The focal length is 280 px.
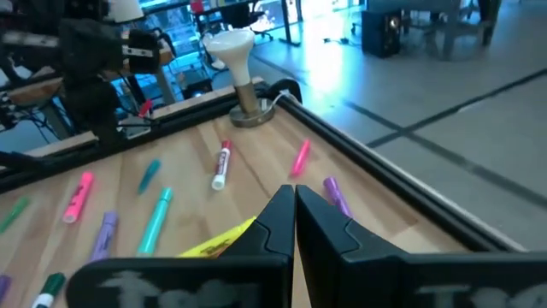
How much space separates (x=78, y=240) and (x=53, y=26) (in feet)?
0.977

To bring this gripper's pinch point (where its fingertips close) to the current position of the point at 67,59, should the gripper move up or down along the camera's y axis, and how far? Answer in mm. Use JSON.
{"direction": "up", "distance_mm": 130}

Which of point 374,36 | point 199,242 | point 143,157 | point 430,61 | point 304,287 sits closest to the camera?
point 304,287

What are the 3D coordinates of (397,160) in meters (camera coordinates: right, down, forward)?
(0.770, 0.054, 1.708)

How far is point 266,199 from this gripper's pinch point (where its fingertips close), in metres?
0.281

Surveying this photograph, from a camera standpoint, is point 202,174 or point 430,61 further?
point 430,61

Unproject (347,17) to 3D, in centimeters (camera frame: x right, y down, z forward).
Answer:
(127.4, -226.0, 466.5)

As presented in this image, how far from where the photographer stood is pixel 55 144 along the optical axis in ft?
2.103

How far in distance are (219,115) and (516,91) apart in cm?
246.6

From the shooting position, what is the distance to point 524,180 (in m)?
1.388

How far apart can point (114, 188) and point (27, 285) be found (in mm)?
175

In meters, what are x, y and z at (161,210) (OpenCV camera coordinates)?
(-0.154, 0.081, 0.387)

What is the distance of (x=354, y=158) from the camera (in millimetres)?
414

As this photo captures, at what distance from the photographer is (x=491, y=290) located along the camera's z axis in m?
0.036

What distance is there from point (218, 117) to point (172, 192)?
10.01 inches

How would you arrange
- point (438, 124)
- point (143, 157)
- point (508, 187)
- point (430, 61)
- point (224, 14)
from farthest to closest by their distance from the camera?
point (224, 14)
point (430, 61)
point (438, 124)
point (508, 187)
point (143, 157)

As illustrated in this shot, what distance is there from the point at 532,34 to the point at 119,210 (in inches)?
161.48

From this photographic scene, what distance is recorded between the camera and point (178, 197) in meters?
0.427

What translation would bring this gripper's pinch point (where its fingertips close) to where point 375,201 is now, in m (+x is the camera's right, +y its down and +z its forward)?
(0.118, 0.043, 0.236)

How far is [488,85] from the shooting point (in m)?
2.241

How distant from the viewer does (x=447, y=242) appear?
28.1cm

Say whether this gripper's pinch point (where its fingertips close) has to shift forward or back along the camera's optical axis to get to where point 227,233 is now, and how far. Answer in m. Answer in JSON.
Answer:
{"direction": "forward", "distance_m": 0.218}

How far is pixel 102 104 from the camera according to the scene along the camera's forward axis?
0.533m

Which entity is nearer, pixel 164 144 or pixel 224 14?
pixel 164 144

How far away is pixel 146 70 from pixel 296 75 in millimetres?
2961

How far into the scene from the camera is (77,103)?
499 millimetres

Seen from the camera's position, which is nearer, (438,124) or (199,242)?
(199,242)
